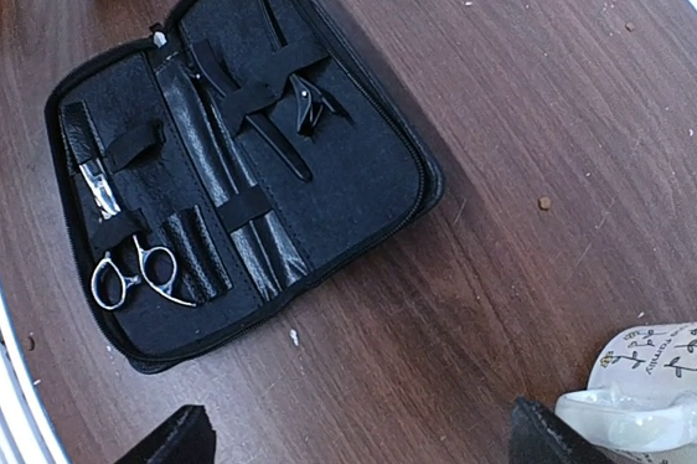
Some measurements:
In the image, the sideways direction away from the flower-printed mug for the gripper is left.
In this photo, the way the flower-printed mug must go, left or right, to reach the zip case at (373, 178) is left.
depth from camera, the zip case at (373, 178) vs the flower-printed mug: farther
the on-screen vertical direction for getting the flower-printed mug to the zip case at (373, 178) is up
